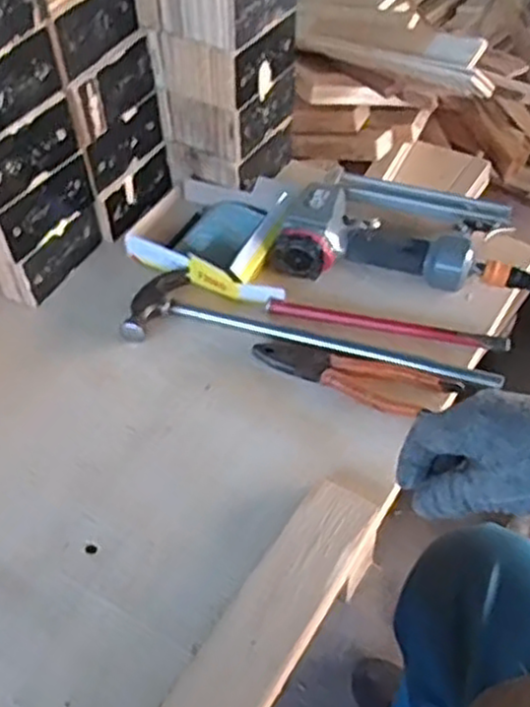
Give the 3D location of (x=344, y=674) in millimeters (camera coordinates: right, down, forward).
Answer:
(119, 483, 1059)

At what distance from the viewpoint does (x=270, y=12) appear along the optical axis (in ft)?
2.48

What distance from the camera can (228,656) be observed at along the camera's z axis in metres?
0.51

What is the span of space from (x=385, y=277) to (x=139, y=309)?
0.25 meters

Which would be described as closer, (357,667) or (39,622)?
(39,622)

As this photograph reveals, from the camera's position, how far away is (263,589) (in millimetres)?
535

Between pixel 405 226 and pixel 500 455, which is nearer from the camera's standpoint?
pixel 500 455

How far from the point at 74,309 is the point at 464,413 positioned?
0.43 m

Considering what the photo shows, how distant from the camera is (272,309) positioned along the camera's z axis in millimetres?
736

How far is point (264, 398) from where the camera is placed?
0.67m

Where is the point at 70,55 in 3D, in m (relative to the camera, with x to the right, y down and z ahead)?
(-0.175, -0.265, 0.698)

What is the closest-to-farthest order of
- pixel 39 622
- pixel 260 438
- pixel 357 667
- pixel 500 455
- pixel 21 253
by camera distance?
pixel 500 455 → pixel 39 622 → pixel 260 438 → pixel 21 253 → pixel 357 667

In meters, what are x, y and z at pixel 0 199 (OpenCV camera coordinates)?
(-0.235, -0.134, 0.676)

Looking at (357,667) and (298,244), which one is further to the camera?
(357,667)

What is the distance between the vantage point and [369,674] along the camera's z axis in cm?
104.4

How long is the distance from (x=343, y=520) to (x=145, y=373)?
0.790 feet

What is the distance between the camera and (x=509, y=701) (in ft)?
1.81

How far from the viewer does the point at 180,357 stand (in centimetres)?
70.4

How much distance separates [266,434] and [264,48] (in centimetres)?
39.4

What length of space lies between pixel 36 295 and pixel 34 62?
21.5cm

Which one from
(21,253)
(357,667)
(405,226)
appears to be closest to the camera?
(21,253)

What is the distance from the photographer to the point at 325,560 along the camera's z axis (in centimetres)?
55.3

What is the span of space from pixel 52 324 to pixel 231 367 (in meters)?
0.19
